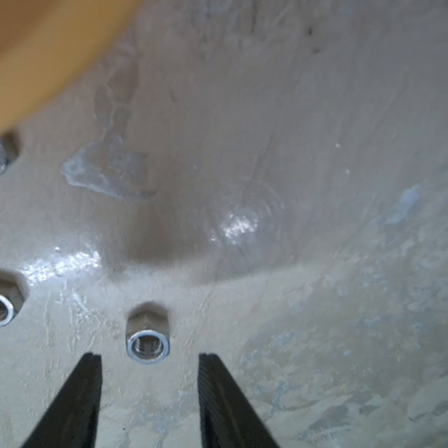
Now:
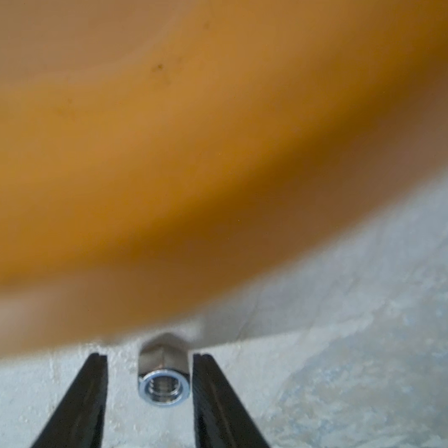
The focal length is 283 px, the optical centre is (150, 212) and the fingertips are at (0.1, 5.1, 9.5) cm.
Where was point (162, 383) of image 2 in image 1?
[146, 344]
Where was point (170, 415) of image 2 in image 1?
[150, 378]
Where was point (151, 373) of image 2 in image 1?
[136, 333]
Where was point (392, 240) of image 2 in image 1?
[321, 223]
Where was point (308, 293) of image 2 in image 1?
[257, 268]
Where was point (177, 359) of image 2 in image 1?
[160, 325]
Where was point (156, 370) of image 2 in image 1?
[141, 331]
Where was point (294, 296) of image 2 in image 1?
[246, 271]
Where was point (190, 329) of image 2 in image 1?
[167, 297]
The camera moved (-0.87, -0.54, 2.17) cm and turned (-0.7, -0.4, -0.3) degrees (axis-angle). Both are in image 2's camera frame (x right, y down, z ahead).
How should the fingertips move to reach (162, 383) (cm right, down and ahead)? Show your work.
Match in image 1: (146, 344)
Lens distortion: small
With the camera's turn undone = (146, 344) rotated by (0.7, 0.4, 0.3) degrees = (147, 340)
Shift in y = 340 - 383 = -43 px
Pixels from centre = 340 - 212 = 128 px
Depth = (focal length * move down - pixels from centre * move ahead) / shift = (283 * (-0.54) - 128 * 2.17) / (-43) = (-152.82 - 277.76) / (-43) = -430.58 / (-43) = 10.0 cm
Right of the camera: about 0.4 cm
Down from the camera: about 5.7 cm
Offset = (right, down, depth) - fingertips = (0.4, 5.7, 10.0) - (0.1, 5.1, 9.5) = (0.3, 0.6, 0.5) cm
Between the fingers? yes
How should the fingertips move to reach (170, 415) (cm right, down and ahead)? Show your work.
Match in image 1: (150, 378)
Lens distortion: small
With the camera's turn undone = (150, 378) rotated by (0.7, 0.4, 0.3) degrees = (151, 373)
Shift in y = 373 - 415 = -42 px
Pixels from centre = 373 - 212 = 161 px
Depth = (focal length * move down - pixels from centre * move ahead) / shift = (283 * (-0.54) - 161 * 2.17) / (-42) = (-152.82 - 349.37) / (-42) = -502.19 / (-42) = 12.0 cm
Right of the camera: about 0.9 cm
Down from the camera: about 8.1 cm
Offset = (right, down, depth) - fingertips = (0.9, 8.1, 12.0) - (0.1, 5.1, 9.5) = (0.8, 3.0, 2.5) cm
Between the fingers? no
